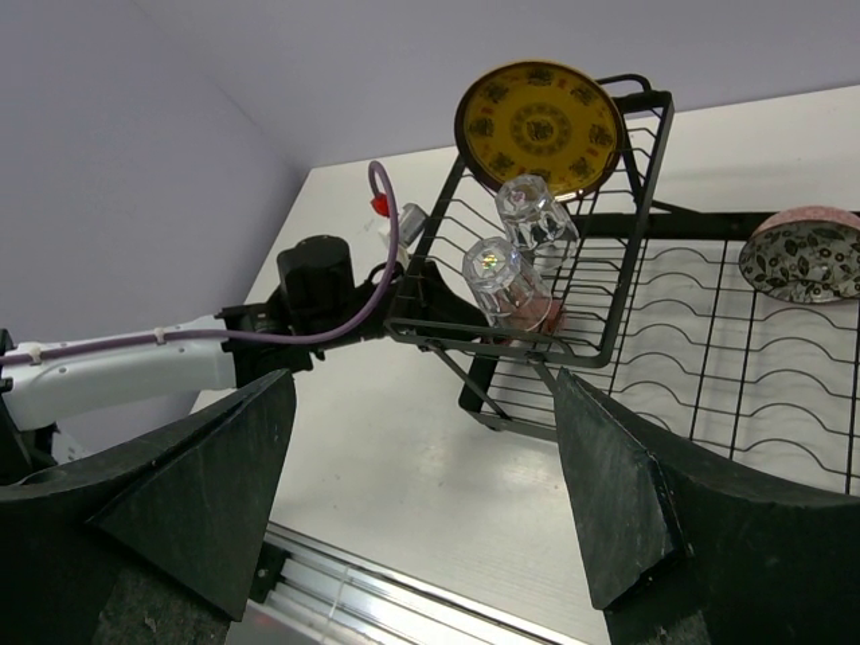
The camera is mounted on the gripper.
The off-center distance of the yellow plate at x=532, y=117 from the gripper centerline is 8 centimeters to the right.
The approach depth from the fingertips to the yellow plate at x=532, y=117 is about 36 centimeters.
